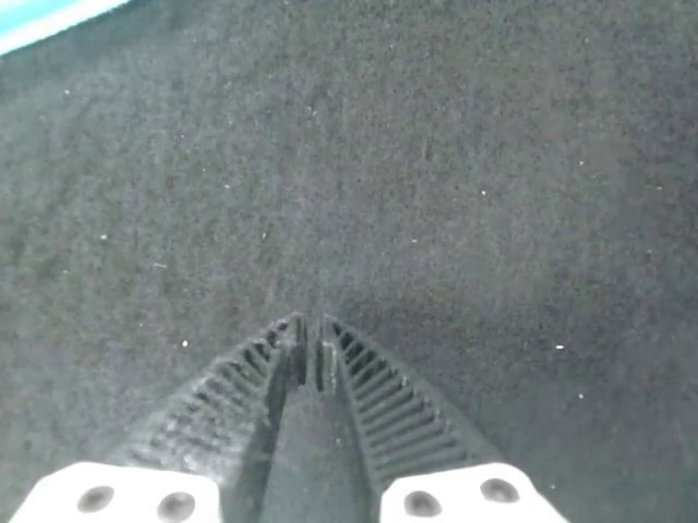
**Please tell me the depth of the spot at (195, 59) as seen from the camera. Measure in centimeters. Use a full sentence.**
Relative to the camera, the spot at (195, 59) sits at a depth of 15.8 centimeters.

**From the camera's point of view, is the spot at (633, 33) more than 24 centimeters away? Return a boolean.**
False

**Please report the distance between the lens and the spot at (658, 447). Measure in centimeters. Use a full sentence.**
Relative to the camera, the spot at (658, 447) sits at a depth of 14.4 centimeters.

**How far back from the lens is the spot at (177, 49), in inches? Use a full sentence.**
The camera sees the spot at (177, 49) at a depth of 6.2 inches.

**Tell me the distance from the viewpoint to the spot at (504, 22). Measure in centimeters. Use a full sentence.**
The distance from the camera to the spot at (504, 22) is 15.7 centimeters.

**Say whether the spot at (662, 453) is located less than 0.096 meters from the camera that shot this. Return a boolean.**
False

